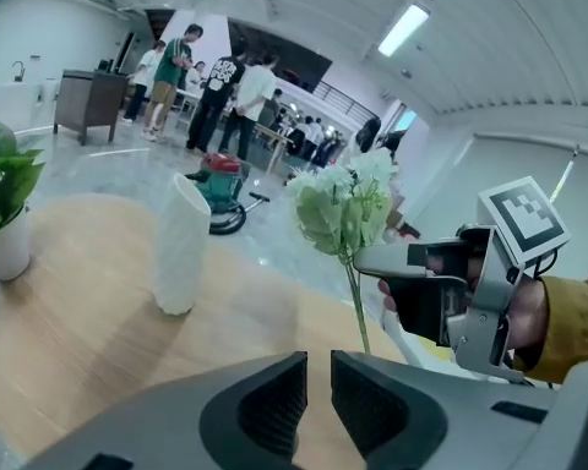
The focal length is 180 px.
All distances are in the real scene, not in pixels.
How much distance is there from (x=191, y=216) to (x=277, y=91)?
4555 millimetres

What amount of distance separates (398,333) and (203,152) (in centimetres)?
326.2

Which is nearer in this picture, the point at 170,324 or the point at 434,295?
the point at 434,295

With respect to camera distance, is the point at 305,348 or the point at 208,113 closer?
the point at 305,348

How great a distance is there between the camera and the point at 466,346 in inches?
3.47

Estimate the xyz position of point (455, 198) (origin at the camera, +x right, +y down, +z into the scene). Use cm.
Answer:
(230.0, -60.2, 211.6)

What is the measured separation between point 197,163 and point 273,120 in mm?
2284

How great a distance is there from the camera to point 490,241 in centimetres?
9.0

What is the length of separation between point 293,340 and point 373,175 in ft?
1.017

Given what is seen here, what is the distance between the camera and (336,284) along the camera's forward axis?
1456 mm

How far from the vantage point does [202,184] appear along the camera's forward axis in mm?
1366

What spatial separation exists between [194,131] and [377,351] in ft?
10.356

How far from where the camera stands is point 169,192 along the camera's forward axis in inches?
7.20

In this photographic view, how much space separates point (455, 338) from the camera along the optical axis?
0.325ft

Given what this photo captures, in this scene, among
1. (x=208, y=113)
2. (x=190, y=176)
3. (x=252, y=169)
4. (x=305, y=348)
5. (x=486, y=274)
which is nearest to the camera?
(x=486, y=274)

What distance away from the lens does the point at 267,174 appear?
11.320ft

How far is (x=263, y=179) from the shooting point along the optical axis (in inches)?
119.89

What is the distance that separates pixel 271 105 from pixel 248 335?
4430 millimetres

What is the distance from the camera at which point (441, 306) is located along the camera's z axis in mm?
127

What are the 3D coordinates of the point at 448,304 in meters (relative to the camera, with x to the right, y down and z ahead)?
(0.135, 0.058, 0.122)

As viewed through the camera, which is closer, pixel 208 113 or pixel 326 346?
pixel 326 346

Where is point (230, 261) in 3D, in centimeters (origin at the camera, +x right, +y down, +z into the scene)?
(-14.8, 5.9, 42.7)

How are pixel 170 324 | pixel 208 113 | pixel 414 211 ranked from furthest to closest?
pixel 414 211
pixel 208 113
pixel 170 324
